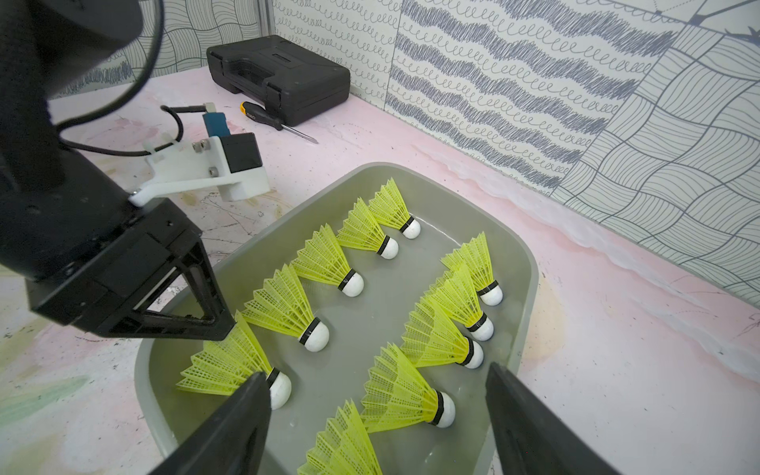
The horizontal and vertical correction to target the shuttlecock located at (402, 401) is 19 mm to the right and 113 mm down.
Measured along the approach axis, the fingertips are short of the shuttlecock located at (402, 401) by 67 mm.
